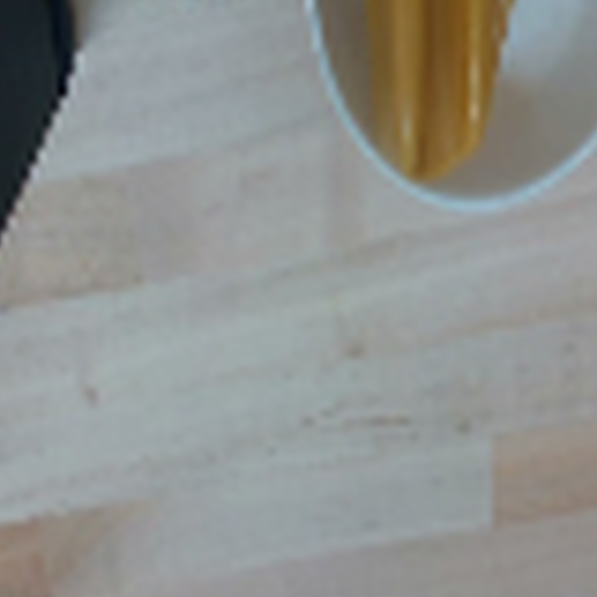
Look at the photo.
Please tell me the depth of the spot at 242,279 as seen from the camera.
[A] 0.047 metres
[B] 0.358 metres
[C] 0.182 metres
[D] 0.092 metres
[B]
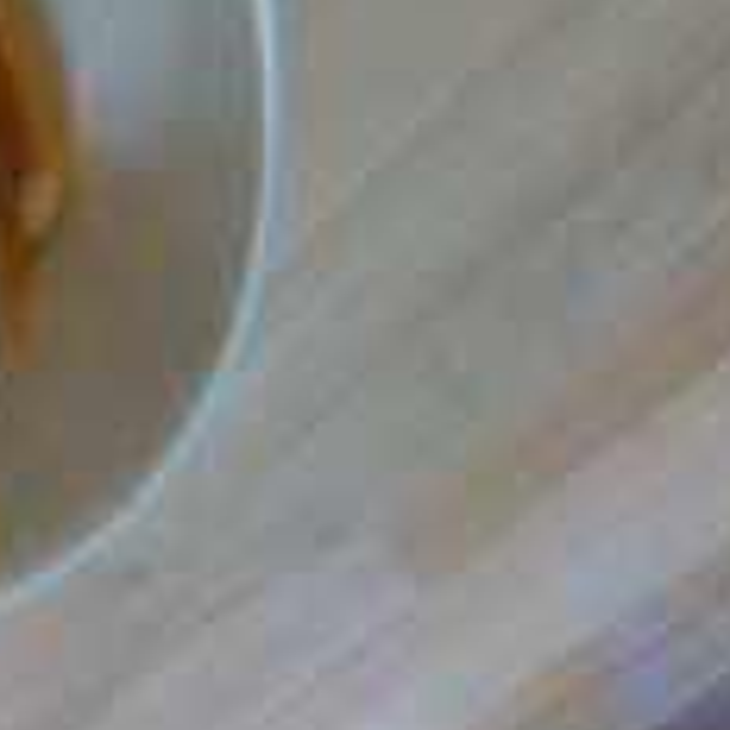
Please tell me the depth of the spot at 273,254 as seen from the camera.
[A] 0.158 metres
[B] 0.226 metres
[A]
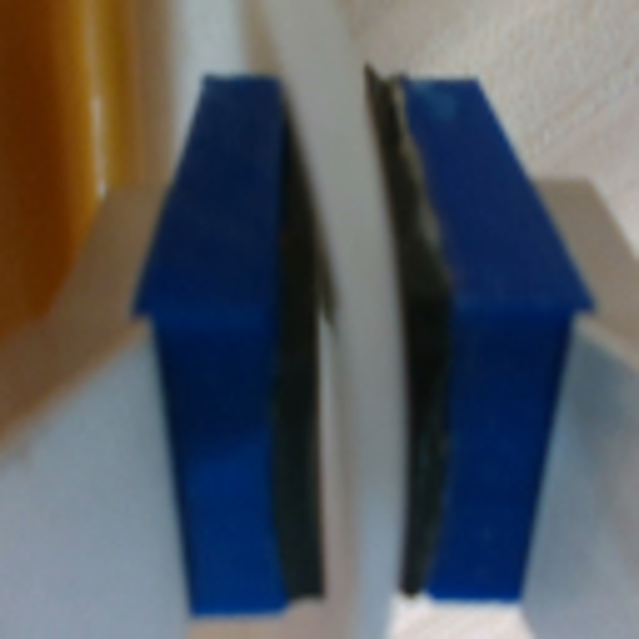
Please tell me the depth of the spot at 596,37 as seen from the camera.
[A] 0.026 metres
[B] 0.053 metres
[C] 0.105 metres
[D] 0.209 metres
[C]
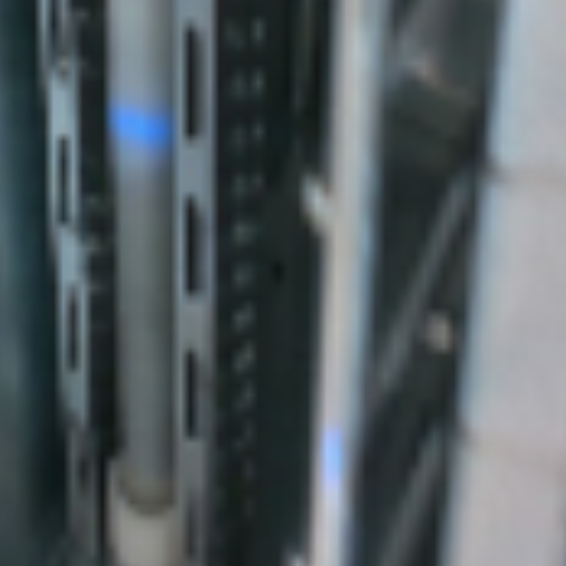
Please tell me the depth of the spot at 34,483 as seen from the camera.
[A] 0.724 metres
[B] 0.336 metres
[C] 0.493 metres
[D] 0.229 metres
[D]
